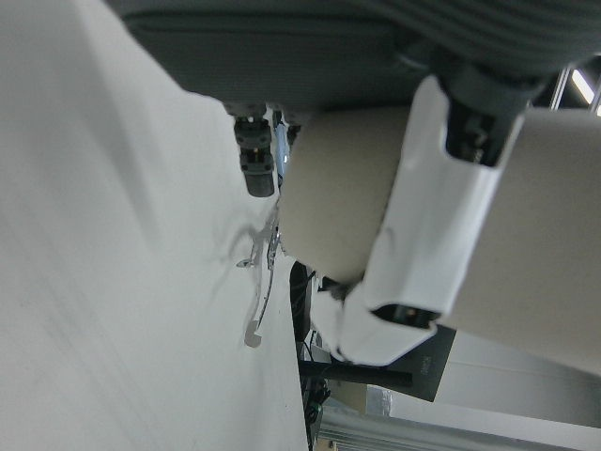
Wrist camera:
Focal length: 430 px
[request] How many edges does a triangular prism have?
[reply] Nine edges
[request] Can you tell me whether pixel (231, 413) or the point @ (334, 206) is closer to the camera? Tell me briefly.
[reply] Should be the point @ (334, 206).
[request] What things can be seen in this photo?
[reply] A pale surface, dark gripper parts, a white mechanical part, a beige rounded object, and some dark equipment in the background.
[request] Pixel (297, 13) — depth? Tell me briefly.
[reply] It's 0.069 m away.
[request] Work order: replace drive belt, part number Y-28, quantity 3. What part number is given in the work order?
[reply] Y-28
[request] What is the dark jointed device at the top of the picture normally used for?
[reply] Gripping and moving objects
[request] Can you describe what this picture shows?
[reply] A tilted close-up shows dark gripper parts over a pale surface, with a blurry white mechanical part and a smooth beige rounded object beside them.
